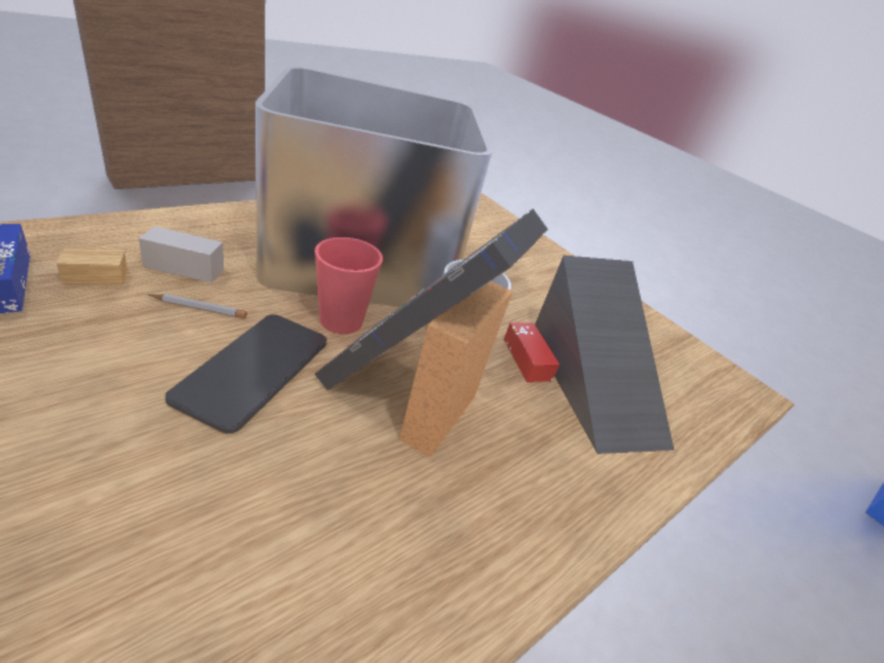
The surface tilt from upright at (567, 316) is 2 deg.
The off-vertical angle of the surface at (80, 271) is 2 deg.
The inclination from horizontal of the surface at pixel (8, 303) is 90 deg.
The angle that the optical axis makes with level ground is 36 deg.
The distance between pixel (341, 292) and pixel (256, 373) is 11 centimetres.
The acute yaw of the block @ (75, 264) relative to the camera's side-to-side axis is 17 deg.
